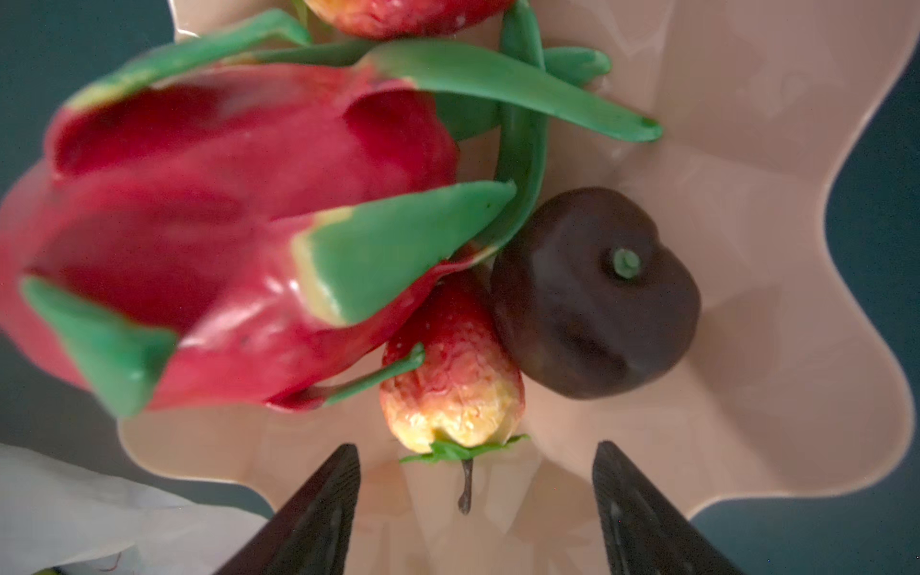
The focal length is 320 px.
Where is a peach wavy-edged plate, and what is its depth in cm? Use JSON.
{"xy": [746, 349], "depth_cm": 9.9}
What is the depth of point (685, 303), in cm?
8.8
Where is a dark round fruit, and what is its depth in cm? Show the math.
Location: (592, 298)
Edge pixels: (511, 354), (664, 246)
Apparent size = sqrt((664 - 511)**2 + (354 - 246)**2) = 187 px
Physical size ~ 5.5 cm
Distance = focal length * physical size / apparent size = 320 * 5.5 / 187 = 9.4 cm
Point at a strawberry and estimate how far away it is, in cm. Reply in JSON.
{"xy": [451, 388], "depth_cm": 10.8}
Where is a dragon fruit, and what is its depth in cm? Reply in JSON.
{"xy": [224, 224], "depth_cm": 6.4}
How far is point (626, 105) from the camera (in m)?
0.110
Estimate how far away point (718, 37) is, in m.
0.087
